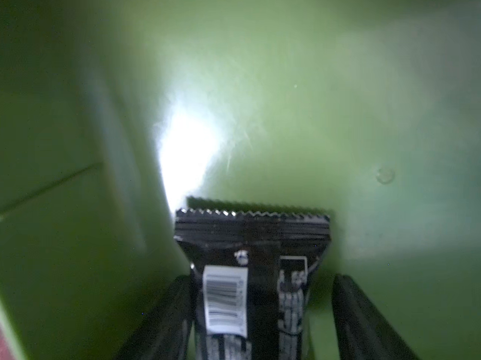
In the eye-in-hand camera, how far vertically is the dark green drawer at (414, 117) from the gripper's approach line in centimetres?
5.8 up
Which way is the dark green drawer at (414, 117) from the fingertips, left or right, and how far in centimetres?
5.0 to the right
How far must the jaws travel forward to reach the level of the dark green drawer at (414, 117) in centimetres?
1.6
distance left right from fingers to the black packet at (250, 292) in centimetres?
0.4 to the left
